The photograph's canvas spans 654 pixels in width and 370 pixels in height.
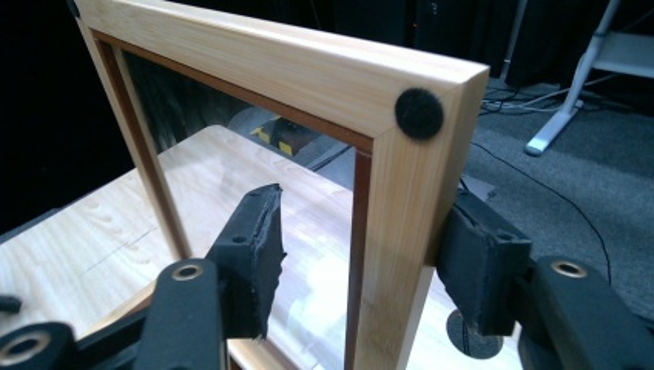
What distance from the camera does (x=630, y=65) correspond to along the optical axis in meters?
1.36

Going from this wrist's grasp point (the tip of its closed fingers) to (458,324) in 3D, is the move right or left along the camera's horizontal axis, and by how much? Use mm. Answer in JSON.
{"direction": "right", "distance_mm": 120}

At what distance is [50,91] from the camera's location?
853mm

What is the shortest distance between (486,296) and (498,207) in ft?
4.36

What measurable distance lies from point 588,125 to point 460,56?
29.51 inches

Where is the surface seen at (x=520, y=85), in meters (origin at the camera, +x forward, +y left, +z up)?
(1.843, -1.080, 0.558)

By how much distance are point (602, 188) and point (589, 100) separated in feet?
2.14

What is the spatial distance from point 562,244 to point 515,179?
325 millimetres

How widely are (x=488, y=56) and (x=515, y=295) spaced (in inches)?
85.60

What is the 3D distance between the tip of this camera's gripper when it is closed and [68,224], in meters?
0.53

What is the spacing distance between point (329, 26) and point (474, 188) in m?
0.91

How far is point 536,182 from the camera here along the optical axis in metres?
1.32

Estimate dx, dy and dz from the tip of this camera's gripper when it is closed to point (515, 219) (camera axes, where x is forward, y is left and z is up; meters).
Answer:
(1.091, -0.678, -0.113)

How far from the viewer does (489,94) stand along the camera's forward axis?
6.031ft

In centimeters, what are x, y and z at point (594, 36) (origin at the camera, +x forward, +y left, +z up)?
(135.8, -109.9, 61.3)

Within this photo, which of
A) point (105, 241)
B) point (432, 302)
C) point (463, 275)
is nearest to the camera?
point (463, 275)

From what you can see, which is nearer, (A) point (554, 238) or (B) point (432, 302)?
(B) point (432, 302)

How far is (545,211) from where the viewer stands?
1212mm

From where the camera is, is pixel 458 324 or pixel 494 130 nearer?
pixel 458 324

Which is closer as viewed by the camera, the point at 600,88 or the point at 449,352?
the point at 449,352

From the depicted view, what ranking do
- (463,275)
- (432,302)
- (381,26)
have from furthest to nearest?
(381,26) → (432,302) → (463,275)

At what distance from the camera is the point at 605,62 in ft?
4.62

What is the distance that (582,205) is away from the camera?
1.22m

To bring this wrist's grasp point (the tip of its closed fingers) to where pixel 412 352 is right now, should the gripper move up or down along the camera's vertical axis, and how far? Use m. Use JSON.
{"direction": "down", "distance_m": 0.145}

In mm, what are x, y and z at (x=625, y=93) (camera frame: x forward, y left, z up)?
(1584, -1428, 443)

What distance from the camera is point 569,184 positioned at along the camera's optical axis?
1297mm

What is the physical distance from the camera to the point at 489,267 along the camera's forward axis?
0.232 ft
